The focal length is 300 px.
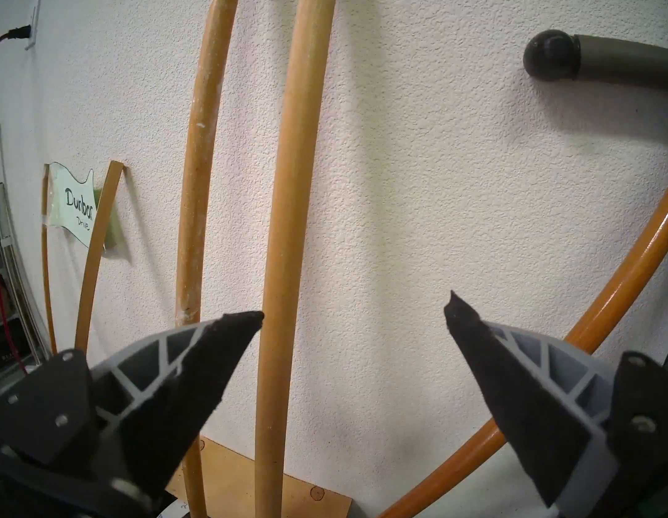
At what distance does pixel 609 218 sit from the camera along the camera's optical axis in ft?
0.741

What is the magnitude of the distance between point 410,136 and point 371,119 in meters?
0.041

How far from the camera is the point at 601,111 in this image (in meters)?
0.198

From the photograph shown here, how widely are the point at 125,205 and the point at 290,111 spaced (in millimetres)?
371

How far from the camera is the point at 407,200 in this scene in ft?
0.950

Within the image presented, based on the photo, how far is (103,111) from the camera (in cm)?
40.1

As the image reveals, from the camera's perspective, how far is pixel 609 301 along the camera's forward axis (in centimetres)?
17.0

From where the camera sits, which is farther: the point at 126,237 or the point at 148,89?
the point at 126,237

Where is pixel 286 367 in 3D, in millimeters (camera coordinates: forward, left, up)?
(277, 43, -99)

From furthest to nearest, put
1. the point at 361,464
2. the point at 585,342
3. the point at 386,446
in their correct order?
the point at 361,464, the point at 386,446, the point at 585,342

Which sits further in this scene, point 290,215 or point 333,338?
point 333,338

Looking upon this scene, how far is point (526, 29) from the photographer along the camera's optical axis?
0.197 m

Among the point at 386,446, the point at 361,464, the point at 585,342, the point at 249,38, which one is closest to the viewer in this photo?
the point at 585,342

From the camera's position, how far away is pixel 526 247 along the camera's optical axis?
26.4 centimetres

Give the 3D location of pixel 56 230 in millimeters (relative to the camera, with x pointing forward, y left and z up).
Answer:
(584, 611, 53)

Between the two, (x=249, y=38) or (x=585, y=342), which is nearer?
(x=585, y=342)

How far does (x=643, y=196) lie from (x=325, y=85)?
31.1cm

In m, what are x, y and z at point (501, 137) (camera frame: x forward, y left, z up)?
(0.238, -0.144, 0.104)

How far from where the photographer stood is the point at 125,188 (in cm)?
43.7

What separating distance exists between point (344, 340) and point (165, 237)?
300 millimetres

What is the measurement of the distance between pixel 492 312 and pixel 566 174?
0.152 metres

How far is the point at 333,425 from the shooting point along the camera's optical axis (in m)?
0.456

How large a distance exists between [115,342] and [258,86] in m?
0.646
